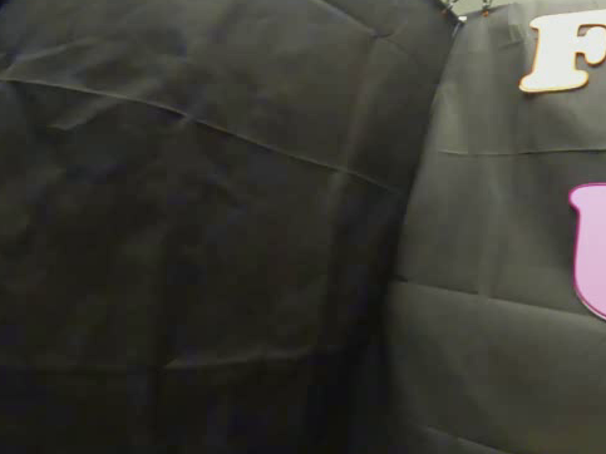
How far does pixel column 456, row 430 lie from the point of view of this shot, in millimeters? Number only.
682
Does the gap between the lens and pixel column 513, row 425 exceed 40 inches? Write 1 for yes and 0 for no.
0
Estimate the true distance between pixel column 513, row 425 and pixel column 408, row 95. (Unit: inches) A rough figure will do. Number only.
35
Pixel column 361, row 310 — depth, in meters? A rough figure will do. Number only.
0.83
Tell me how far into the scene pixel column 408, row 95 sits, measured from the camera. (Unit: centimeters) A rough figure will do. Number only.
93
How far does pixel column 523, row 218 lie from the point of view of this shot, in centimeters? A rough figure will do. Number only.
69
